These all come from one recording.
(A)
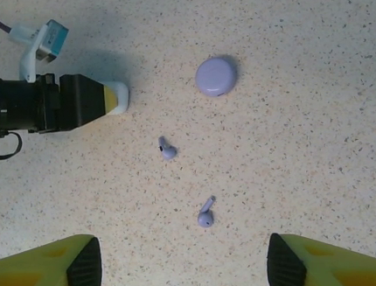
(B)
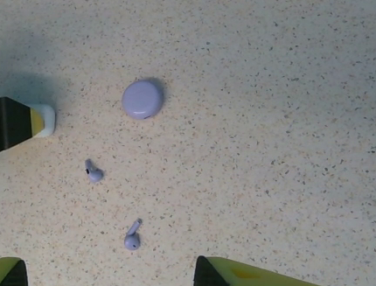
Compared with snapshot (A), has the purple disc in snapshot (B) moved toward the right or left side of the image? left
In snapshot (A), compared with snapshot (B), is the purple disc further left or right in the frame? right
